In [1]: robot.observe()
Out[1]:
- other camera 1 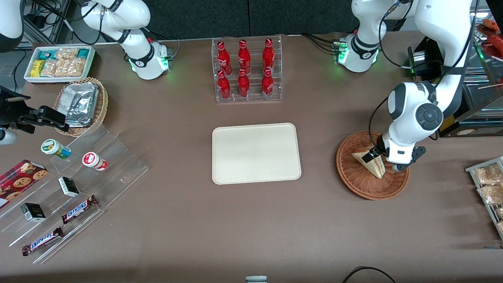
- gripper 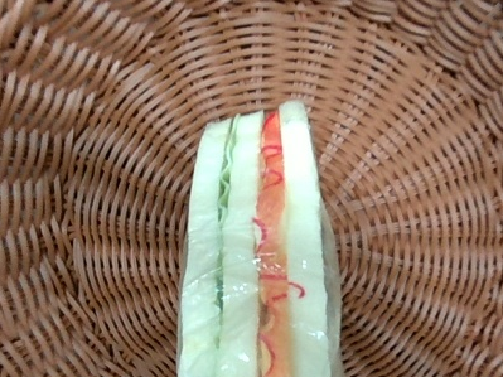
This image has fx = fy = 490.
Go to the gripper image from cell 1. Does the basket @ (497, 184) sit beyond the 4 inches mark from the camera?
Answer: Yes
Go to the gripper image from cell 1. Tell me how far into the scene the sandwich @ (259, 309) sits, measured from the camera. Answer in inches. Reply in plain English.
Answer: Seen from the camera, the sandwich @ (259, 309) lies at a depth of 6 inches.
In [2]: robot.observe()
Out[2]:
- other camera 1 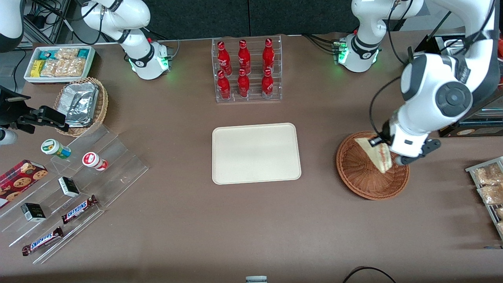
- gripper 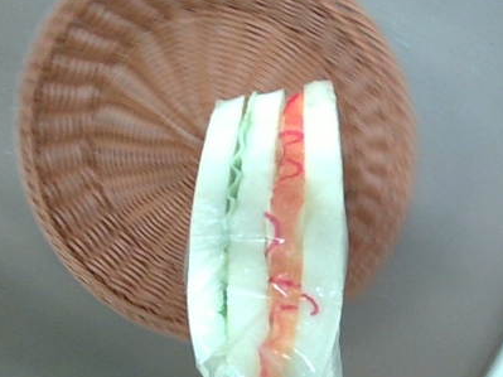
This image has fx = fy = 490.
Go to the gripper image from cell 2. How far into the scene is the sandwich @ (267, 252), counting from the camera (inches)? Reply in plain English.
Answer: Relative to the camera, the sandwich @ (267, 252) sits at a depth of 6 inches.
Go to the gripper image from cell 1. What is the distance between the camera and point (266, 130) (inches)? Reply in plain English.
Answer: From the lens, point (266, 130) is about 8 inches away.
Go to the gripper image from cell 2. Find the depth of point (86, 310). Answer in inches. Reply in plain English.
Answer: In camera coordinates, point (86, 310) has a depth of 18 inches.
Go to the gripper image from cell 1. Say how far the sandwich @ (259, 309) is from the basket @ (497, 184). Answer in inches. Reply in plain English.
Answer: Taking depth into account, the sandwich @ (259, 309) and the basket @ (497, 184) are 5 inches apart.
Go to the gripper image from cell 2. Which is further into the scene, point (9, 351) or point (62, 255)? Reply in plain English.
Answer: Of point (9, 351) and point (62, 255), the camera is farther from point (9, 351).
